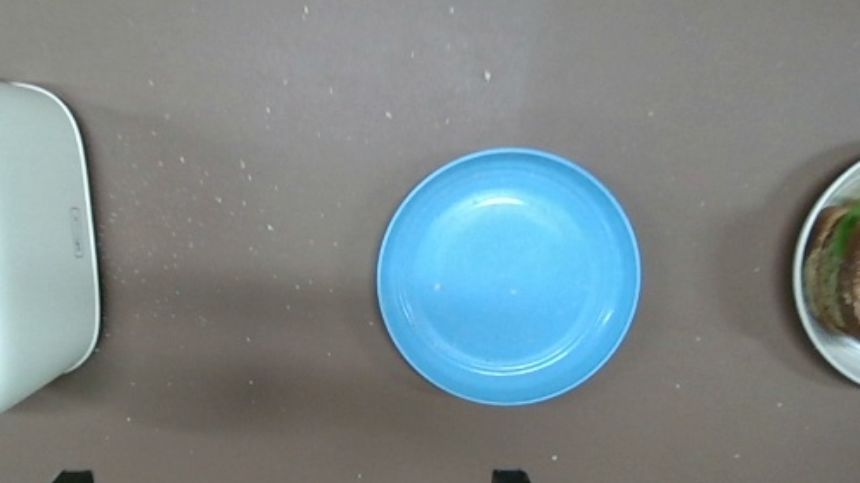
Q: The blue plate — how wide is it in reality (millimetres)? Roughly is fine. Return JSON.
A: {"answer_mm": 197}
